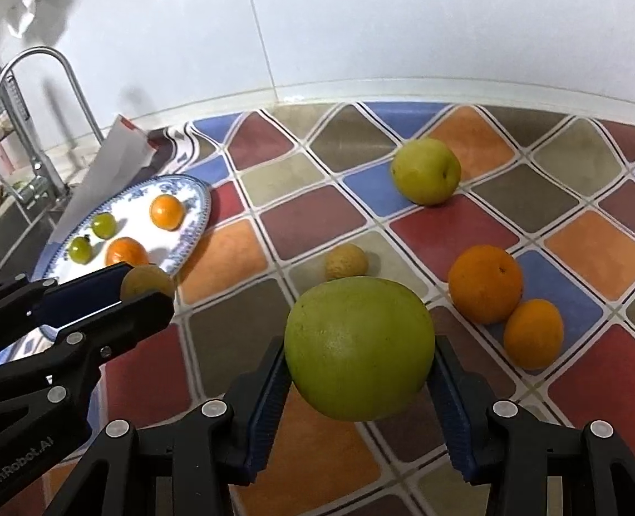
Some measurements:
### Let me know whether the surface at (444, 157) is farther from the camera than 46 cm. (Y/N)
N

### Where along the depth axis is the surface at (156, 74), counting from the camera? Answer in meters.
Its depth is about 0.370 m.

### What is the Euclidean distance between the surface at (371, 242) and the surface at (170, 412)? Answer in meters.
0.167 m or so.

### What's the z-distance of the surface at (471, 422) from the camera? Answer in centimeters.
Close to 6.8 cm.

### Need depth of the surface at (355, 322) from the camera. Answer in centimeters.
Depth: 9.2 cm.

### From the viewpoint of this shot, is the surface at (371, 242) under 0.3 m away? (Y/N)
Y

